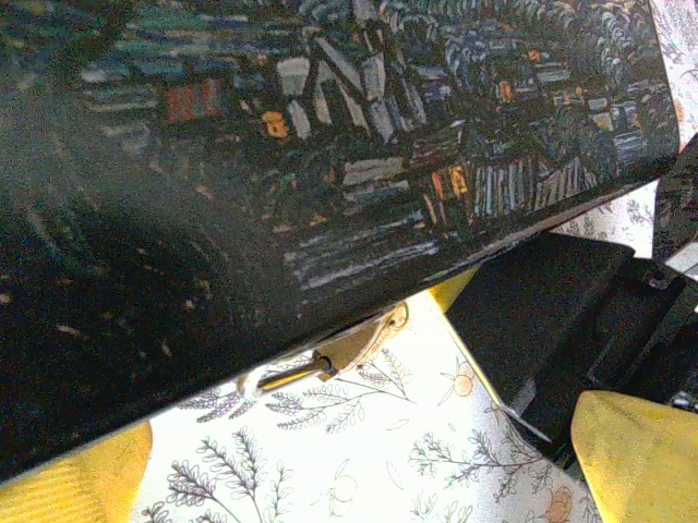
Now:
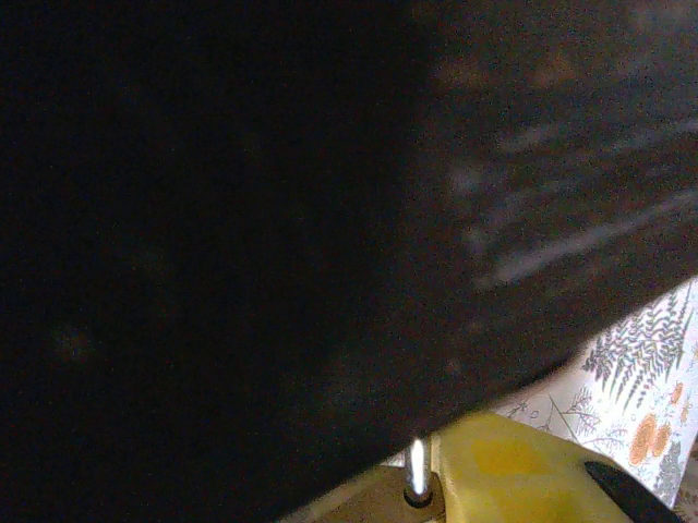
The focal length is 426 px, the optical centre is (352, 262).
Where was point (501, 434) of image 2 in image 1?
moved
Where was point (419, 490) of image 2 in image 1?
moved
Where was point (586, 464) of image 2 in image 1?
on the gripper
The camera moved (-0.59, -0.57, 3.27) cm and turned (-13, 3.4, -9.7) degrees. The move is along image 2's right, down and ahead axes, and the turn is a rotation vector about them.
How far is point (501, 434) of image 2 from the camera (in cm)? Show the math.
Same point in image 1: it moved, so can't triangulate
Estimated depth ≈ 7.3 cm
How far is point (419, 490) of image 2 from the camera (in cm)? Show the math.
Same point in image 1: it moved, so can't triangulate
Estimated depth ≈ 5.7 cm
